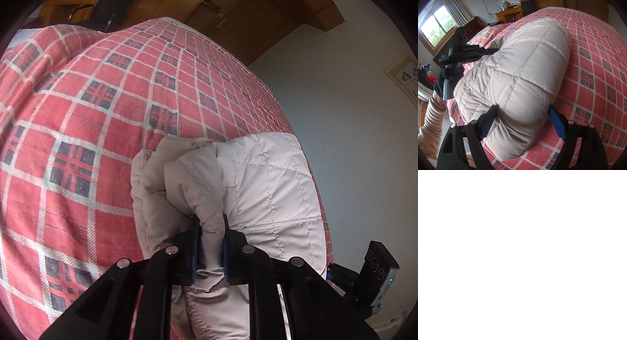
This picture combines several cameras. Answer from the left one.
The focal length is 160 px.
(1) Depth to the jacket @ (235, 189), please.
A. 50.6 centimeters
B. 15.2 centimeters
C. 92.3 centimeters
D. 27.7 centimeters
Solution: B.
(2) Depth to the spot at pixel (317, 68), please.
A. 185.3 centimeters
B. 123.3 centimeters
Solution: B.
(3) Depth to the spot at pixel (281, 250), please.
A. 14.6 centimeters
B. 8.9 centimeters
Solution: A.
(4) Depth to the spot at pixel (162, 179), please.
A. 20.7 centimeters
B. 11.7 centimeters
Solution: B.
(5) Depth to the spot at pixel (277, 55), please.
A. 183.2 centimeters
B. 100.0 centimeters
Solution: A.
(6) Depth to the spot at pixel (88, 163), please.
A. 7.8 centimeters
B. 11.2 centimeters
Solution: B.
